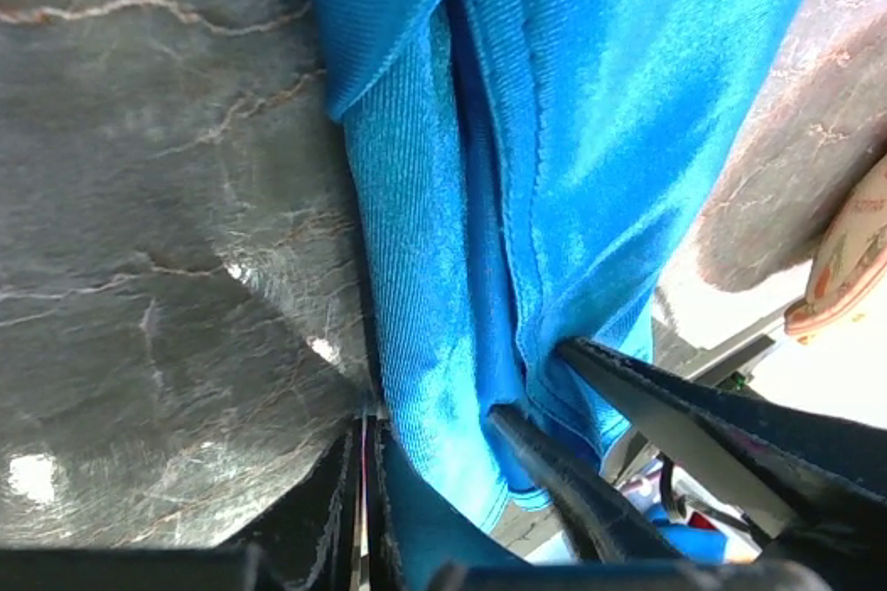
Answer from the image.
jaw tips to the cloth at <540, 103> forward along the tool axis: 1.7 cm
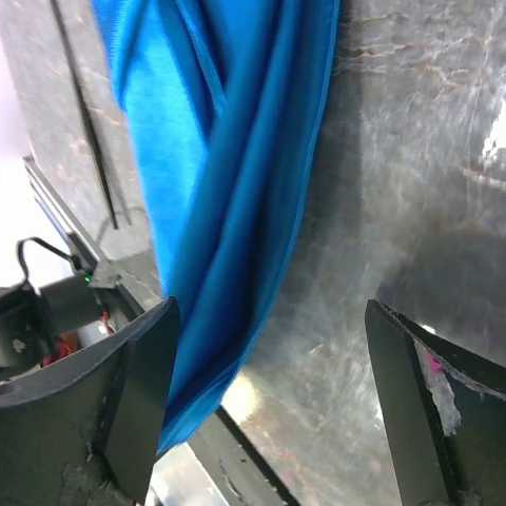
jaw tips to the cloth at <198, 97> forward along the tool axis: 7.8 cm
